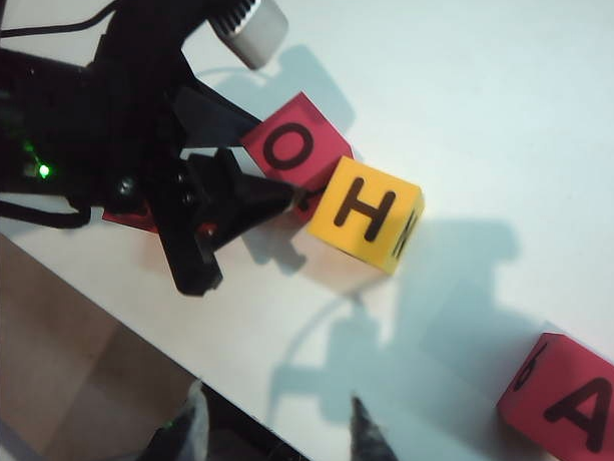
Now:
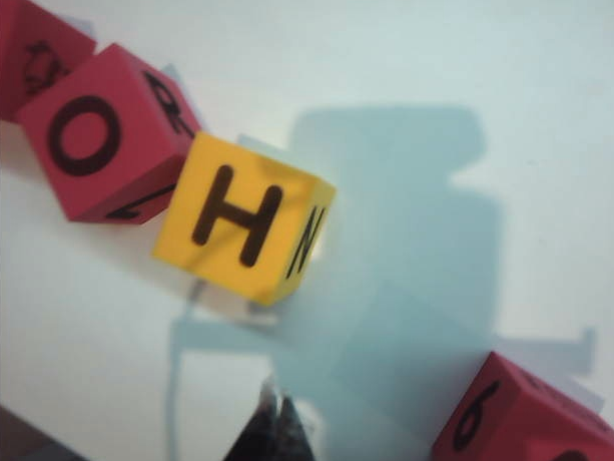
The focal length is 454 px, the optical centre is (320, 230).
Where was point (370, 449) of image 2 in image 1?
[446, 404]
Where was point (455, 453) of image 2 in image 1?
[514, 393]
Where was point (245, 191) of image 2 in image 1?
[371, 194]
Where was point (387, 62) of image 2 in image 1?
[467, 121]
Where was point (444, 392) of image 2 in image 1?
[506, 362]
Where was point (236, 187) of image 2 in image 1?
[365, 191]
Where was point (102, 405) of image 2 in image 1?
[242, 358]
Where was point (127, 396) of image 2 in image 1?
[261, 352]
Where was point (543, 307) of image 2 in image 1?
[586, 299]
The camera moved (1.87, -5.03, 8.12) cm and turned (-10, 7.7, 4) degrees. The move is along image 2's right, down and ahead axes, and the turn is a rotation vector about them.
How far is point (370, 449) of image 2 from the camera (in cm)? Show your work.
Same point in image 1: (446, 404)
Lens distortion: small
Corrected for the turn = (446, 404) rotated by (10, -7.7, -4) degrees = (386, 308)
Disparity in y = 308 - 449 = -141 px
Pixels from centre = 308 - 230 = 78 px
Depth = (focal length * move down - pixels from centre * move ahead) / disparity = (454 * (-5.03) - 78 * 8.12) / (-141) = (-2283.62 - 633.36) / (-141) = -2916.98 / (-141) = 20.7 cm
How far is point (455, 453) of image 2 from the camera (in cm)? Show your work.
Same point in image 1: (514, 393)
Lens distortion: small
Corrected for the turn = (514, 393) rotated by (10, -7.7, -4) degrees = (446, 292)
Disparity in y = 292 - 453 = -161 px
Pixels from centre = 292 - 230 = 62 px
Depth = (focal length * move down - pixels from centre * move ahead) / disparity = (454 * (-5.03) - 62 * 8.12) / (-161) = (-2283.62 - 503.44) / (-161) = -2787.06 / (-161) = 17.3 cm
